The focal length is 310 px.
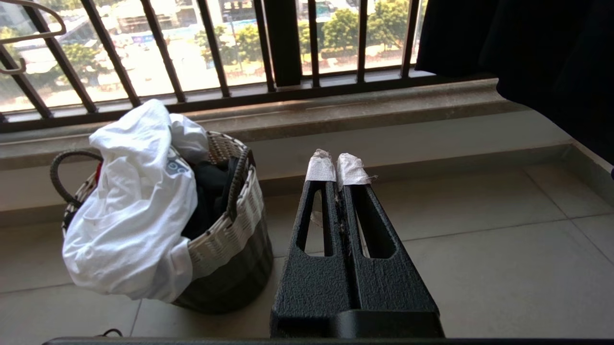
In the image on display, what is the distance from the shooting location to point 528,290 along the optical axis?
0.700 m

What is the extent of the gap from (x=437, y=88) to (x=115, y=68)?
2.866ft

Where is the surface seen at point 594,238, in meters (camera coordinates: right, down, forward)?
(0.722, 0.158, 0.775)

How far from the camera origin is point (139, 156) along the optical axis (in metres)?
0.526

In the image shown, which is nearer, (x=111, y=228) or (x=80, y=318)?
(x=111, y=228)

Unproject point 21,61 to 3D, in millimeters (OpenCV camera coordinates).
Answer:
(-720, -290, 779)

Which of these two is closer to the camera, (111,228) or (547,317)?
(111,228)

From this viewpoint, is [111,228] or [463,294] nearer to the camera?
[111,228]

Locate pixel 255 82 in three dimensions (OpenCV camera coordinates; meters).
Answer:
(-0.150, -0.271, 0.900)

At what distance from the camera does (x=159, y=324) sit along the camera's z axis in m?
0.722

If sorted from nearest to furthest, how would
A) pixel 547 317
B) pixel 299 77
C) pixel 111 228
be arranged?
1. pixel 111 228
2. pixel 547 317
3. pixel 299 77

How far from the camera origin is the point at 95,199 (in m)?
0.549

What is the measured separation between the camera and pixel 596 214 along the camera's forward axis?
0.822 metres

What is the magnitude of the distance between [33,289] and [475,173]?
1.280 m

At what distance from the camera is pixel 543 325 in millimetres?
649

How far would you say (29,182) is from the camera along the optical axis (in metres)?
0.923

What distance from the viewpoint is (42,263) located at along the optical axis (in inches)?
34.25

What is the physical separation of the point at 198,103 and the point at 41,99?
41.4 cm

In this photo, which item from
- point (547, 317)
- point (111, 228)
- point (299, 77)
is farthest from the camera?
point (299, 77)

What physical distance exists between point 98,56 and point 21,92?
25.0 cm

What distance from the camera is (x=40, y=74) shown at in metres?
0.816

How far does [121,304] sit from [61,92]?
0.604m

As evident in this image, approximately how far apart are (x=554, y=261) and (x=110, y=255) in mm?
938
